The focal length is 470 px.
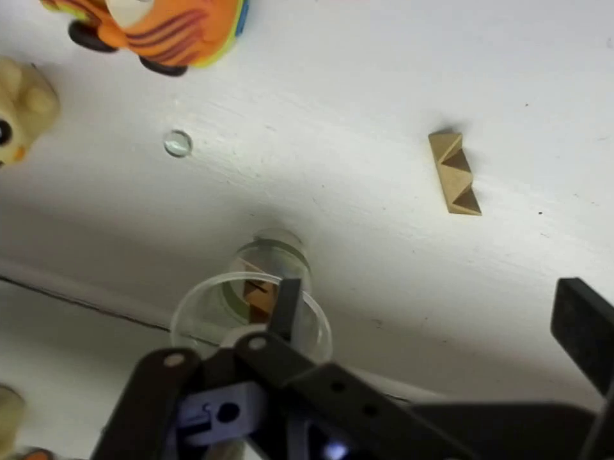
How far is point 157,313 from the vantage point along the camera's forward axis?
417 mm

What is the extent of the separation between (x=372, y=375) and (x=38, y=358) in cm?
30.6

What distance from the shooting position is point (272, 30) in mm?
308

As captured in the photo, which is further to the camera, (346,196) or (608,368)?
(346,196)

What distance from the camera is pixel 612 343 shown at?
0.394ft

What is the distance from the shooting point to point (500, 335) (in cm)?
40.1

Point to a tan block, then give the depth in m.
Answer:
[453, 176], 0.324 m

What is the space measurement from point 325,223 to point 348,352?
0.130 metres

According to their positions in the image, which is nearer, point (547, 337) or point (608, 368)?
point (608, 368)

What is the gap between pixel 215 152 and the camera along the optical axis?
0.348 metres

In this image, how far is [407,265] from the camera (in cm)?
37.8

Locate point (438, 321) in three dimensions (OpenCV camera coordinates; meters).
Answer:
(0.114, 0.079, 0.399)

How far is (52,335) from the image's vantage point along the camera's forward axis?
17.11 inches

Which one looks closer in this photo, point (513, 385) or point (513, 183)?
point (513, 183)

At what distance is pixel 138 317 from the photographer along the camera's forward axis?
16.53 inches

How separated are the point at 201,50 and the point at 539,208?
0.865ft

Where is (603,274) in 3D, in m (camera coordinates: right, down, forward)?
(0.243, 0.036, 0.368)

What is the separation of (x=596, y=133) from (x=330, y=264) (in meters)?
0.219
